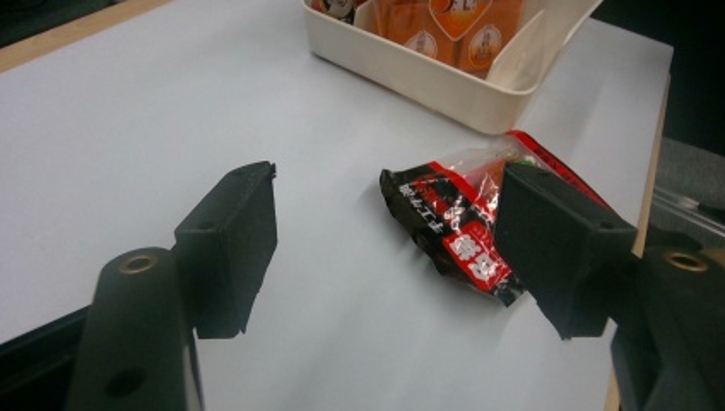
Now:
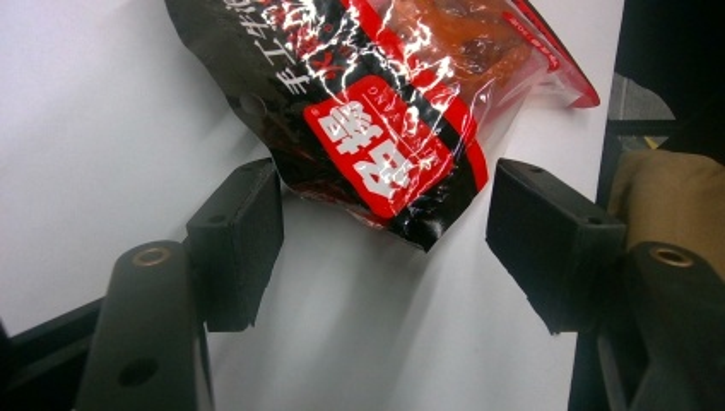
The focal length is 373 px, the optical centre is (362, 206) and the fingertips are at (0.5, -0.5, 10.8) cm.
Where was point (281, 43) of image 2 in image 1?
[429, 208]
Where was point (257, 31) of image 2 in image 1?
[418, 204]
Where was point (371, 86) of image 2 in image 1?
[474, 226]
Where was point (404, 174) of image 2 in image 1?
[494, 269]
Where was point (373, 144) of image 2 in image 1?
[477, 255]
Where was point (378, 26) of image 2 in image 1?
[476, 196]
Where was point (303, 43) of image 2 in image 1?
[439, 208]
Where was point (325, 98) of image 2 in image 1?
[452, 233]
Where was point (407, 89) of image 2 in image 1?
[492, 227]
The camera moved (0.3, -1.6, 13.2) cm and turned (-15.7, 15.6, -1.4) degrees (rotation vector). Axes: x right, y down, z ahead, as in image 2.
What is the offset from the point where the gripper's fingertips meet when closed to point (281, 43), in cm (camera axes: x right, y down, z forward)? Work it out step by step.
Match in image 1: (429, 208)
Lens distortion: small
Without the rotation = (429, 208) rotated by (15.7, -15.6, 1.4) degrees = (328, 104)
Parallax in y = 104 - 43 = 61 px
Pixels from centre = 104 - 206 = -102 px
Depth = (focal length * move down - pixels from centre * move ahead) / parallax = (373 * (-1.6) - (-102) * 13.2) / 61 = (-596.8 - (-1346.4)) / 61 = 749.6 / 61 = 12.3 cm
Right of the camera = (x - centre x) * depth / focal length = (281 - 362) * 12.3 / 373 = -2.7 cm
Down from the camera = (y - centre y) * depth / focal length = (43 - 206) * 12.3 / 373 = -5.4 cm
From the fingertips = (right, down, depth) - fingertips = (-2.7, -5.4, 12.3) - (0.5, -0.5, 10.8) = (-3.2, -4.9, 1.5) cm
Between the fingers? no
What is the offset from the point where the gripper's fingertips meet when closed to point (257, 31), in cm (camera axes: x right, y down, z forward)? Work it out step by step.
Match in image 1: (418, 204)
Lens distortion: small
Without the rotation = (418, 204) rotated by (15.7, -15.6, 1.4) degrees = (317, 99)
Parallax in y = 99 - 31 = 68 px
Pixels from centre = 99 - 206 = -107 px
Depth = (focal length * move down - pixels from centre * move ahead) / parallax = (373 * (-1.6) - (-107) * 13.2) / 68 = (-596.8 - (-1412.4)) / 68 = 815.6 / 68 = 12.0 cm
Right of the camera = (x - centre x) * depth / focal length = (257 - 362) * 12.0 / 373 = -3.4 cm
Down from the camera = (y - centre y) * depth / focal length = (31 - 206) * 12.0 / 373 = -5.6 cm
From the fingertips = (right, down, depth) - fingertips = (-3.4, -5.6, 12.0) - (0.5, -0.5, 10.8) = (-3.9, -5.1, 1.2) cm
Between the fingers? no
